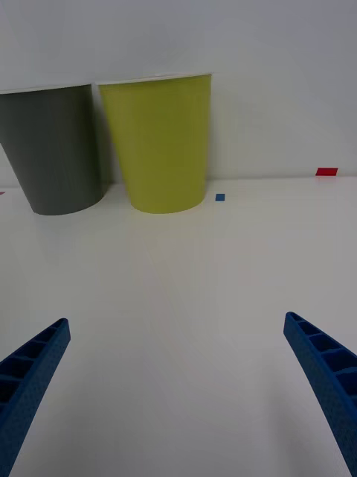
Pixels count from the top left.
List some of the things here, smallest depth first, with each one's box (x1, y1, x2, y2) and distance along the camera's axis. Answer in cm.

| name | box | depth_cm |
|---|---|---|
| yellow-green paper cup | [99, 74, 211, 213] | 46.4 |
| dark gray paper cup | [0, 85, 103, 215] | 49.9 |

